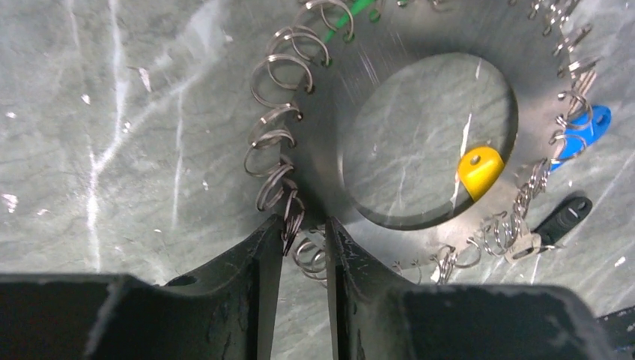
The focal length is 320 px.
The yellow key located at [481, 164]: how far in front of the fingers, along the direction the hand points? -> 1.2 in.
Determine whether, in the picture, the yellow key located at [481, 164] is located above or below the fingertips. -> Above.
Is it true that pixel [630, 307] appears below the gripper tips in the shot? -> Yes.
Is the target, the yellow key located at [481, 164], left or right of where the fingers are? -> Right.
